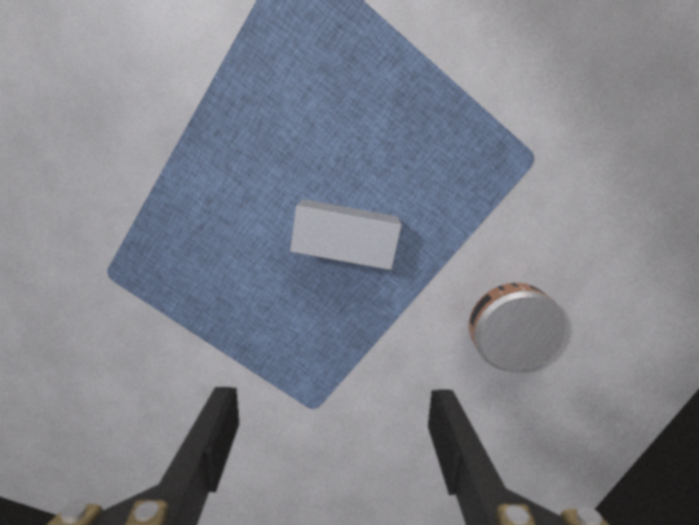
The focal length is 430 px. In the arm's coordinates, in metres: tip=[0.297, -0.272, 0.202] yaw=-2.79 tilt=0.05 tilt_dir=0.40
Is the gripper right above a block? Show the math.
Block: pixel (345, 234)
Spot straight below the gripper: (350, 240)
Gap right in the picture ≈ -0.004 m
Gap up in the picture ≈ 0.005 m
Picture right, in the arm's axes = (cos(yaw), sin(yaw)) = (cos(-2.79), sin(-2.79)) = (-0.939, -0.344)
Picture up, in the arm's axes = (-sin(yaw), cos(yaw)) = (0.344, -0.939)
Move = gap right * picture right + gap up * picture up = -0.004 * (-0.939, -0.344) + 0.005 * (0.344, -0.939) = (0.005, -0.003) m
Target = tip + move = (0.297, -0.272) + (0.005, -0.003) = (0.302, -0.275) m
Distance to move = sqrt(0.005^2 + (-0.003)^2) = 0.006 m
Lined up (within 0.02 m)? 0.006 < 0.02, so yes
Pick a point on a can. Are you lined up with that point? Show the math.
Can: pixel (516, 327)
Spot straight below the gripper: (350, 240)
Gap right in the picture ≈ 0.160 m
Gap up in the picture ≈ -0.082 m
Picture right, in the arm's axes = (cos(yaw), sin(yaw)) = (cos(-2.79), sin(-2.79)) = (-0.939, -0.344)
Picture up, in the arm's axes = (-sin(yaw), cos(yaw)) = (0.344, -0.939)
Move = gap right * picture right + gap up * picture up = 0.160 * (-0.939, -0.344) + (-0.082) * (0.344, -0.939) = (-0.178, 0.022) m
Target = tip + move = (0.297, -0.272) + (-0.178, 0.022) = (0.119, -0.250) m
Distance to move = sqrt((-0.178)^2 + 0.022^2) = 0.179 m
Lined up (within 0.02 m)? 0.179 >= 0.02, so no
